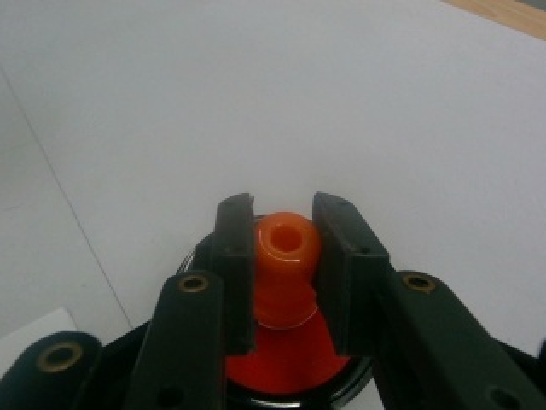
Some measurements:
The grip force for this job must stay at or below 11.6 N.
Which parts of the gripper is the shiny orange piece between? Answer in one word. jaws
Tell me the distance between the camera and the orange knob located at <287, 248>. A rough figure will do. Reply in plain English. It's about 10 centimeters away.
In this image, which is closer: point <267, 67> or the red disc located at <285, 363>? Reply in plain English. The red disc located at <285, 363>.
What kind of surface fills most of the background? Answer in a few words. a plain white surface
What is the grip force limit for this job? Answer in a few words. 11.6 N
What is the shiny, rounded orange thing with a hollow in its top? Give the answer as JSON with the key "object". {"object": "knob"}
